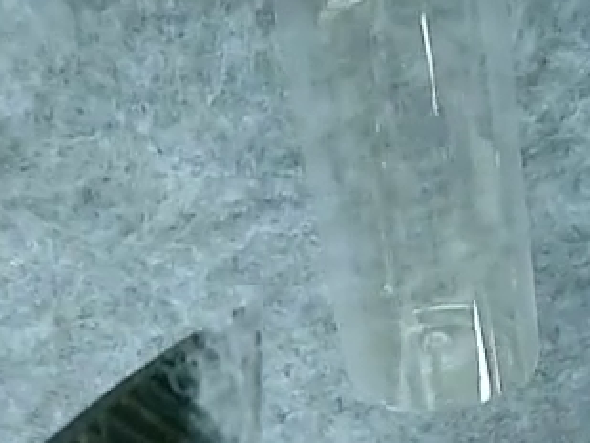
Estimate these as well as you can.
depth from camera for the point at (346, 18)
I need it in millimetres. 180mm
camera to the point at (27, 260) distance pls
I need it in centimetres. 20.4cm
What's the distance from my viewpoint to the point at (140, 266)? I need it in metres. 0.204m
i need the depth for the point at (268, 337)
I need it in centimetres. 21.1cm
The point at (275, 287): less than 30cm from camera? yes
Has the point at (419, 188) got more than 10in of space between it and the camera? no
